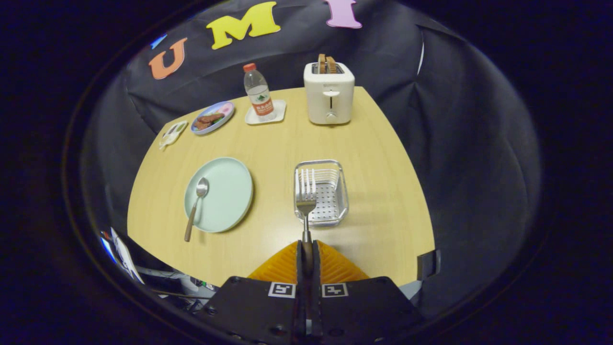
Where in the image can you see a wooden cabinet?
No wooden cabinet in view, so I can't say.
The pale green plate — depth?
Maybe 31.2 cm.
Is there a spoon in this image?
yep
